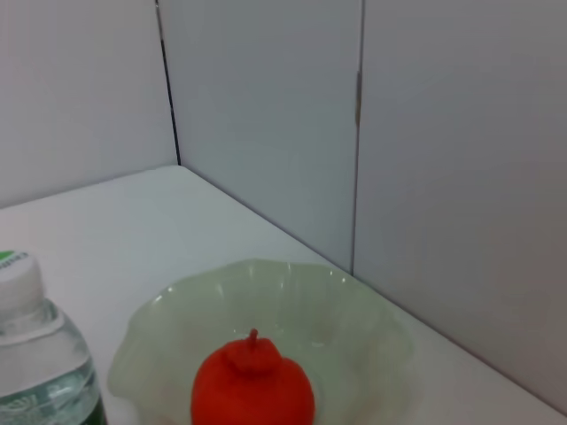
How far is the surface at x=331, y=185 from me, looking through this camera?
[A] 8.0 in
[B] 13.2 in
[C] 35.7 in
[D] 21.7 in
[D] 21.7 in
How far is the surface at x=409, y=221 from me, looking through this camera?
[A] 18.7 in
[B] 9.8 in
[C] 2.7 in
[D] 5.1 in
[A] 18.7 in
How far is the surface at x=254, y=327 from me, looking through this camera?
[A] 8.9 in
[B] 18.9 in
[B] 18.9 in
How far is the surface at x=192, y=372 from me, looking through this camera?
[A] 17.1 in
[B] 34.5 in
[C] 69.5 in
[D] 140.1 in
[A] 17.1 in
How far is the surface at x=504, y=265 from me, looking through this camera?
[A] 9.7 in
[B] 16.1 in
[B] 16.1 in
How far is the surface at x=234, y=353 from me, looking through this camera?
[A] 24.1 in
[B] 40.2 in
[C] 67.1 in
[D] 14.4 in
[D] 14.4 in
